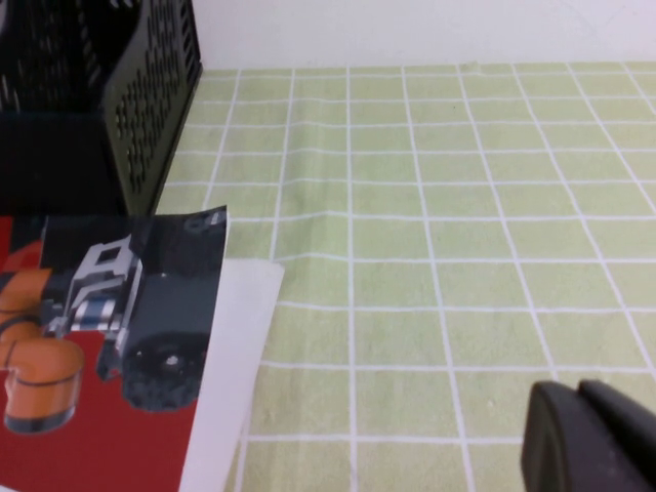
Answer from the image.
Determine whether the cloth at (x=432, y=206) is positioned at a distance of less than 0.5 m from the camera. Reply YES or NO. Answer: YES
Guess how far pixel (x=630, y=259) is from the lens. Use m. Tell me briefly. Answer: From the lens, pixel (x=630, y=259) is about 0.361 m away.
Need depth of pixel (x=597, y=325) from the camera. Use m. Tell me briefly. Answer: The camera sees pixel (x=597, y=325) at a depth of 0.323 m.
